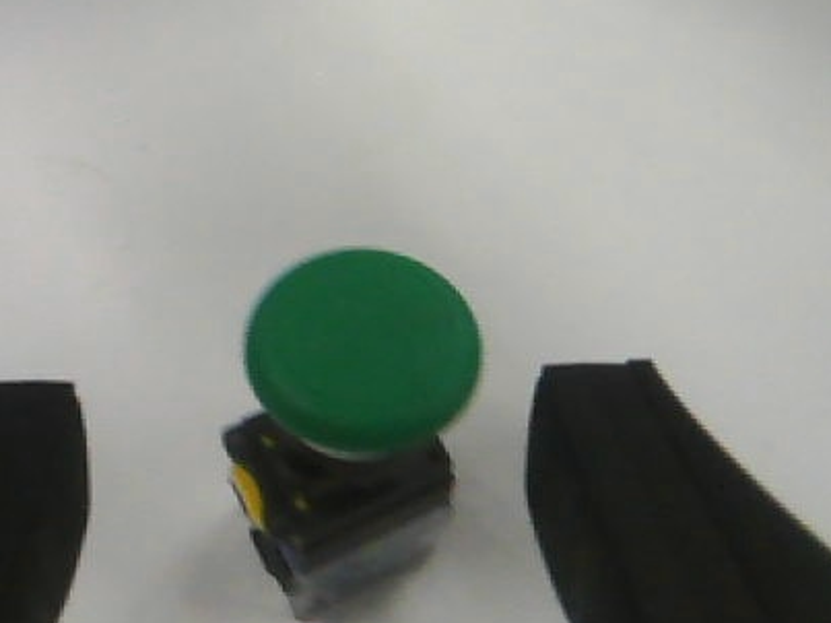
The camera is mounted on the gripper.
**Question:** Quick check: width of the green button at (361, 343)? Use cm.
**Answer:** Approximately 3.9 centimetres.

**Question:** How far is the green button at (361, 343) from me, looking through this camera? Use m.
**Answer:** Around 0.172 metres.

